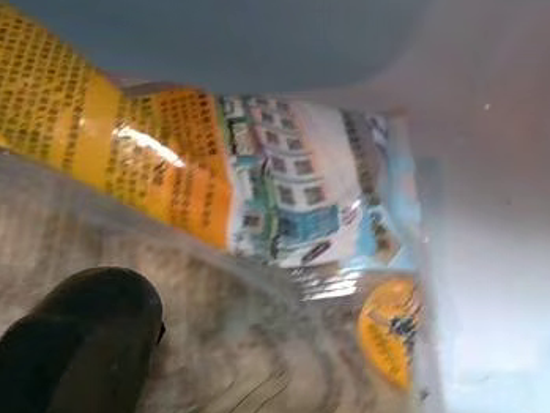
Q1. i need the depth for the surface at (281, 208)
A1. 167 mm

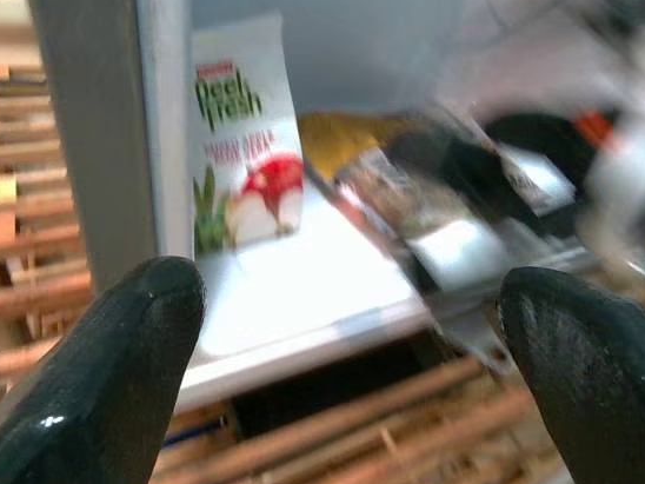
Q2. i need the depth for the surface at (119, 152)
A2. 129 mm

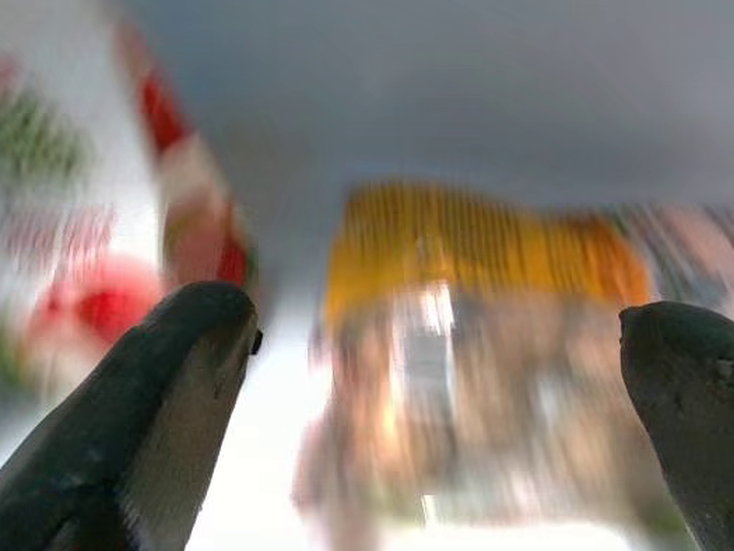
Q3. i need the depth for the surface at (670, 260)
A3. 175 mm

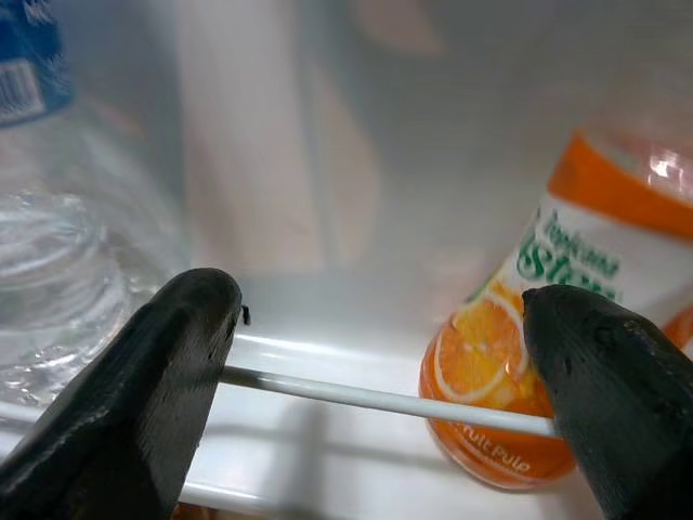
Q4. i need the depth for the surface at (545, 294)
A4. 93 mm

